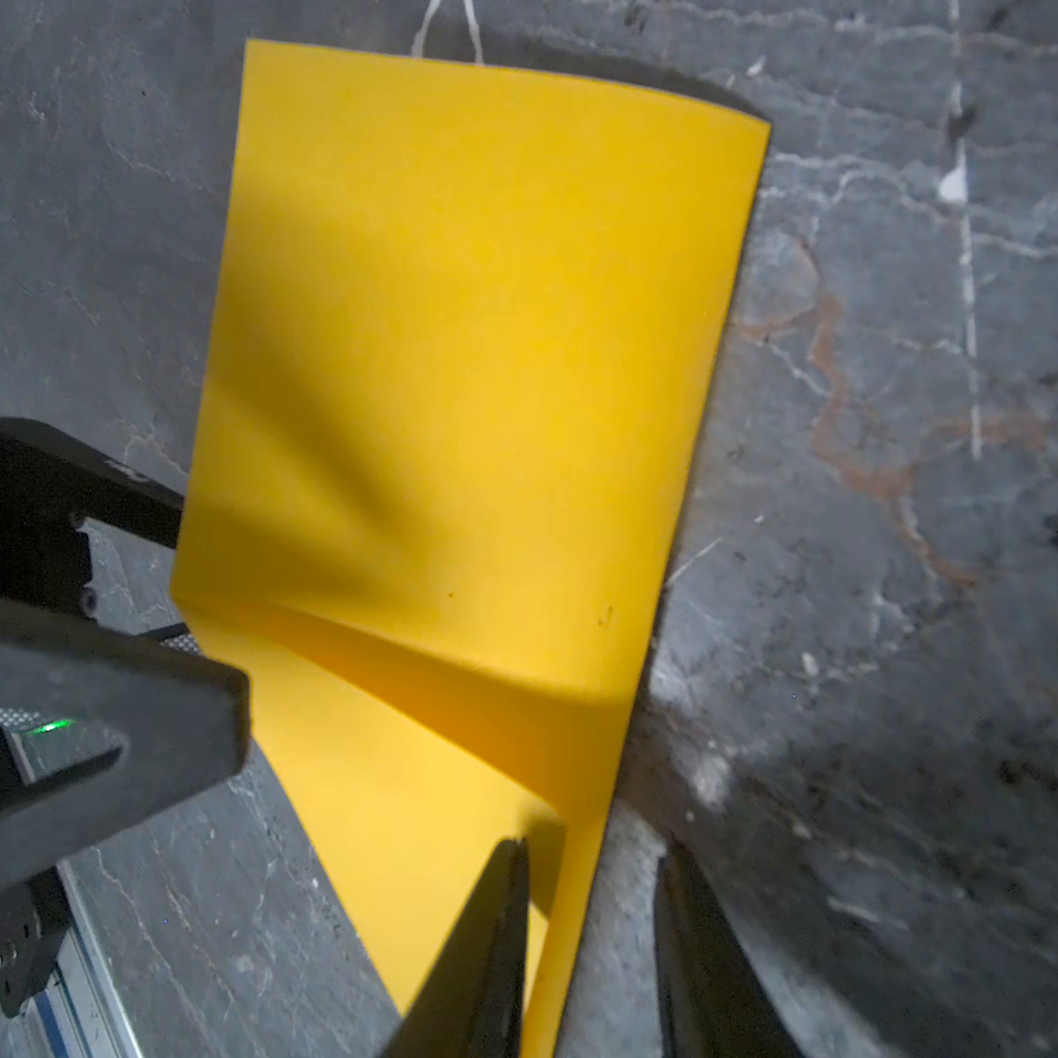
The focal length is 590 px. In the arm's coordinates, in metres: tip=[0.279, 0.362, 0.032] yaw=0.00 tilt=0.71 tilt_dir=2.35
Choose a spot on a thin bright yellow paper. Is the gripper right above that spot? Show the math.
Thin bright yellow paper: pixel (489, 229)
Spot straight below the gripper: (636, 820)
Offset right in the picture ~ -0.021 m
Offset up in the picture ~ 0.102 m
Picture right, in the arm's axes = (cos(yaw), sin(yaw)) = (cos(0.00), sin(0.00)) = (1.000, 0.000)
Picture up, in the arm's axes = (-sin(yaw), cos(yaw)) = (0.000, 1.000)
Move = offset right * picture right + offset up * picture up = -0.021 * (1.000, 0.000) + 0.102 * (0.000, 1.000) = (-0.021, 0.102) m
New position = tip + move = (0.279, 0.362) + (-0.021, 0.102) = (0.258, 0.464) m
Length of the move = sqrt((-0.021)**2 + 0.102**2) = 0.104 m
Lined up (within 0.02 m)? 0.104 >= 0.02, so no
